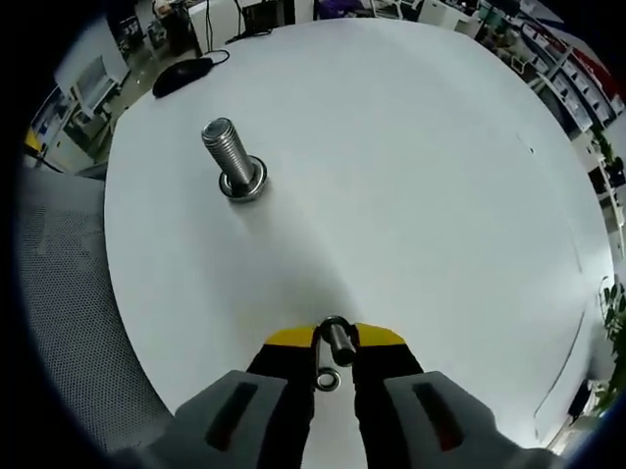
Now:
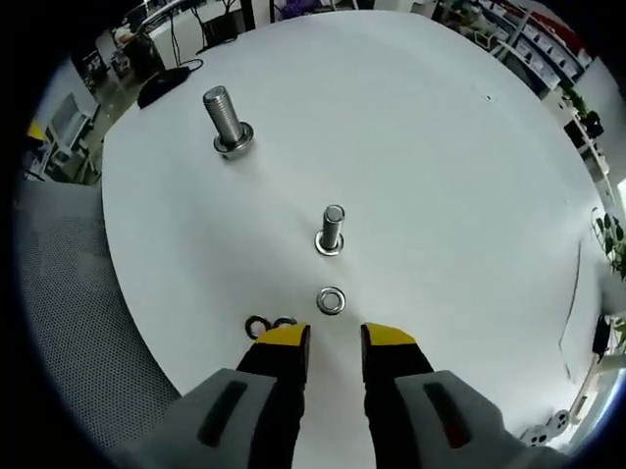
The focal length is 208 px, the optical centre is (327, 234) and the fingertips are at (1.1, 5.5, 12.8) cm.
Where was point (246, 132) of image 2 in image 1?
[258, 171]
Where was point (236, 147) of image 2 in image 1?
[245, 193]
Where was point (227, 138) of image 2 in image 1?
[234, 179]
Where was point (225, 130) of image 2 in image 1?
[232, 171]
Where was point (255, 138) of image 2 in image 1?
[270, 177]
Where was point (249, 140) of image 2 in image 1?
[261, 183]
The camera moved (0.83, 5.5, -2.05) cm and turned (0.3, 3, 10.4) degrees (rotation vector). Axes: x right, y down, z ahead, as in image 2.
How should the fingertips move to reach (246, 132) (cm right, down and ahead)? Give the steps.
Same point in image 1: (258, 171)
Lens distortion: too large to triangulate
Depth ≈ 15.3 cm
Right of the camera ≈ -6.9 cm
Down from the camera ≈ -8.7 cm
Offset = (right, down, depth) - fingertips = (-6.9, -8.7, 15.3) - (1.1, 5.5, 12.8) = (-8.0, -14.2, 2.5) cm
Is that point where the fingertips would close? no
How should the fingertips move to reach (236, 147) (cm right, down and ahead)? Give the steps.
Same point in image 1: (245, 193)
Lens distortion: too large to triangulate
Depth ≈ 15.0 cm
Right of the camera ≈ -7.5 cm
Down from the camera ≈ -7.2 cm
Offset = (right, down, depth) - fingertips = (-7.5, -7.2, 15.0) - (1.1, 5.5, 12.8) = (-8.6, -12.7, 2.2) cm
Is that point where the fingertips would close? no
